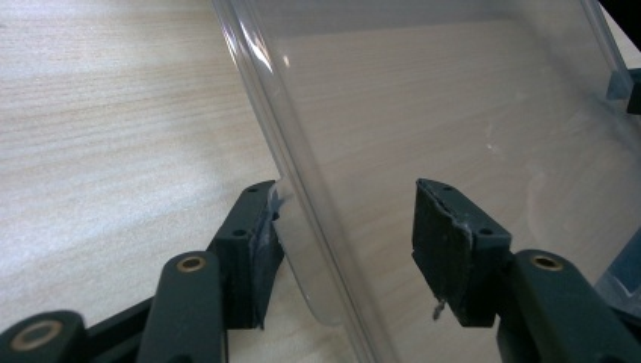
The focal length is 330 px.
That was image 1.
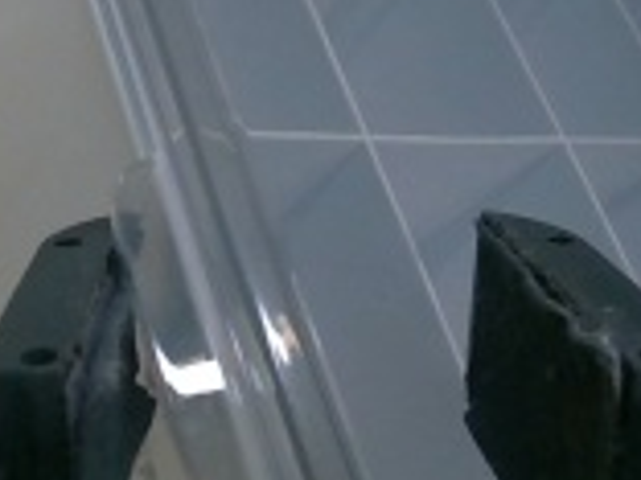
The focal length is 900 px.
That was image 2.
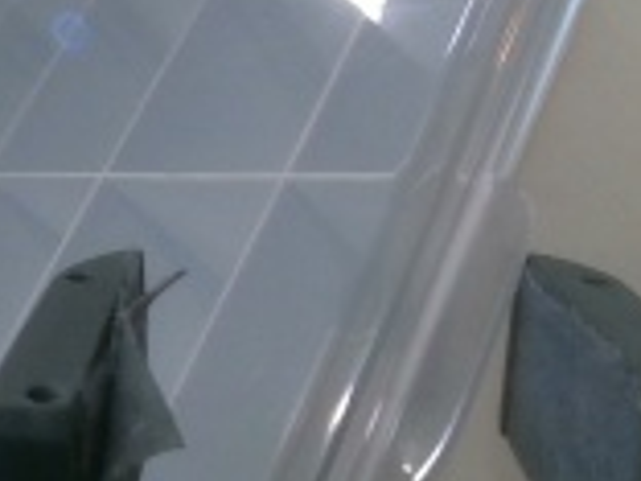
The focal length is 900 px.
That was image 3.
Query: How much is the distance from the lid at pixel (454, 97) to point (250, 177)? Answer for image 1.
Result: About 14.0 centimeters.
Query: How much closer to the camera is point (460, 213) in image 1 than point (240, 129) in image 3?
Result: 11.5 centimeters.
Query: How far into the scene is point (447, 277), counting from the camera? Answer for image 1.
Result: About 7.9 centimeters.
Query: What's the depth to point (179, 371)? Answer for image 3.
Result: About 16.2 centimeters.
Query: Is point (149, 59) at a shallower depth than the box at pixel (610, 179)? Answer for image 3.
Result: Nope.
